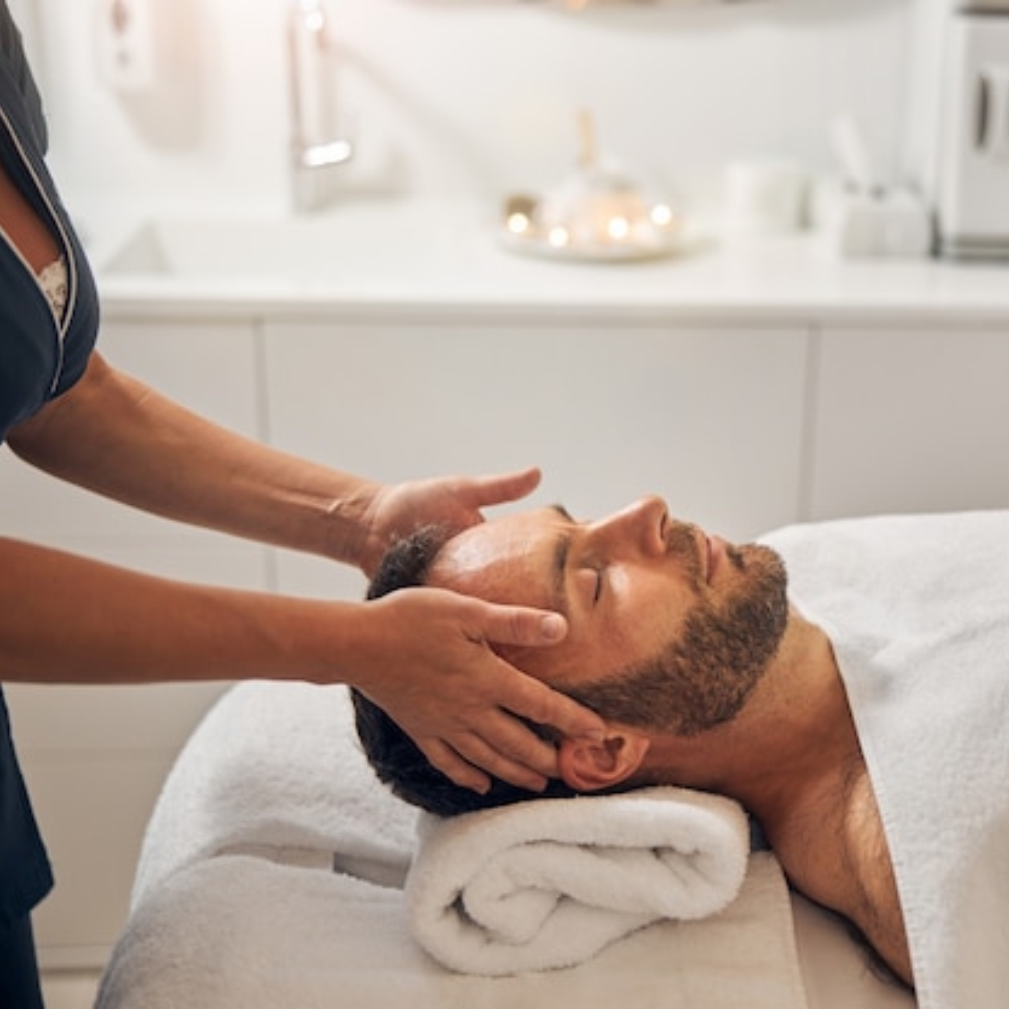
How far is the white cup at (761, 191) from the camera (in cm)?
266.0
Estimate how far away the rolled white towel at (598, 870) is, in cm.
122.6
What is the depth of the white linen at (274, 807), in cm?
145.2
